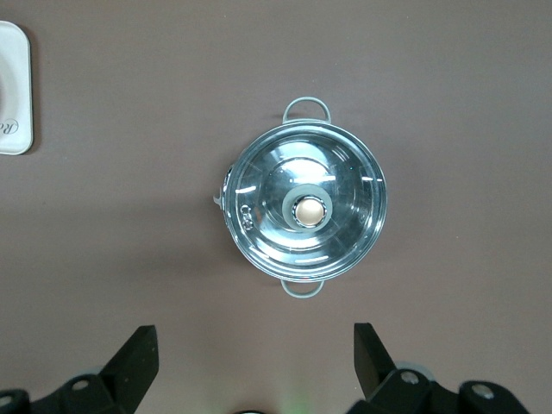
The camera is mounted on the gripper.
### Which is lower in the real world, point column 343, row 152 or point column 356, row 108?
point column 356, row 108

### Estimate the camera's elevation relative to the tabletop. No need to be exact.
61 centimeters

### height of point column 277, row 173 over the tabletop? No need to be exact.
3 centimeters

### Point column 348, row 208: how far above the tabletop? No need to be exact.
7 centimeters

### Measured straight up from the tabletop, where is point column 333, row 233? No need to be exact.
8 centimeters

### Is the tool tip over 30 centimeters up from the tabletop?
yes

